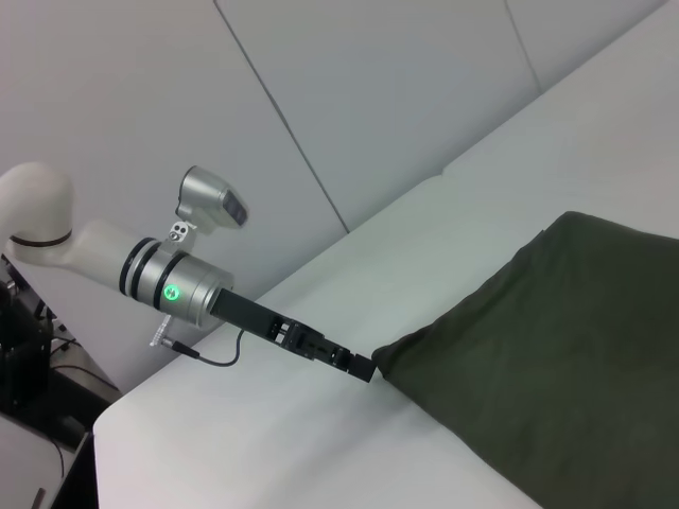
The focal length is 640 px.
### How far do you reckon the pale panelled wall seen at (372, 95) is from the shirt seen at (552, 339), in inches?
20.9 inches

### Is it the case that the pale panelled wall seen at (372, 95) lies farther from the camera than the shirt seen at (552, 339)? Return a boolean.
true

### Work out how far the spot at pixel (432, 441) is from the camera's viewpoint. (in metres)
0.501 metres

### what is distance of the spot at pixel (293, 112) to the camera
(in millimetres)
900 millimetres

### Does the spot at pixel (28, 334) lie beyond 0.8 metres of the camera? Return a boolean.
true

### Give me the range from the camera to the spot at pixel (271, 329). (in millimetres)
502 millimetres

